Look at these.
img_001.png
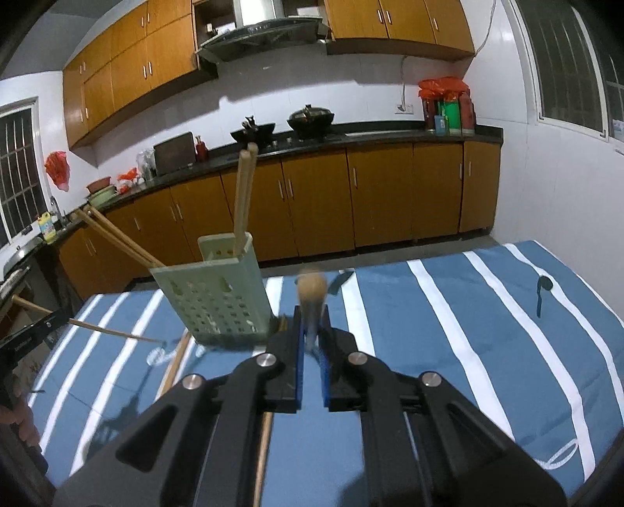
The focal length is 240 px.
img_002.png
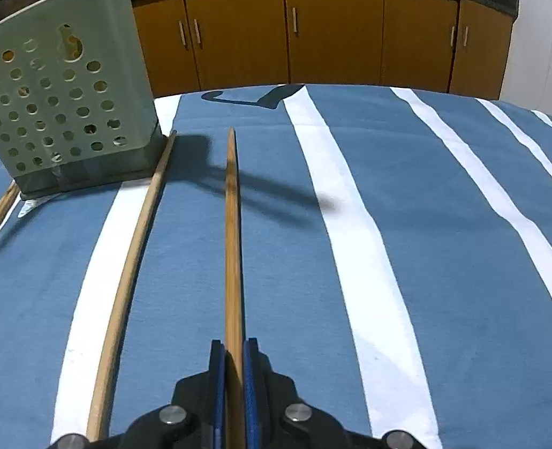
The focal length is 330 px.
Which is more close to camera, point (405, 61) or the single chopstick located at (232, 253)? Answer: single chopstick located at (232, 253)
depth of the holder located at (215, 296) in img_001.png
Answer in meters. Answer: 0.26
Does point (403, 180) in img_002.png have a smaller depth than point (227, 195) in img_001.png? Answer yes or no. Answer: Yes
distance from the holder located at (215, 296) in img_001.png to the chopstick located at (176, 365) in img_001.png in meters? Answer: 0.14
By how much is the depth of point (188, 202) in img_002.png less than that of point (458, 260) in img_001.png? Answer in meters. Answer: 0.21
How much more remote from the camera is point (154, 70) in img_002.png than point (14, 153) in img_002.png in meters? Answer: 1.02
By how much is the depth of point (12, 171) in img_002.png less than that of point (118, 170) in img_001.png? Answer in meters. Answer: 1.54
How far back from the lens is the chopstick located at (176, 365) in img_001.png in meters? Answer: 0.28
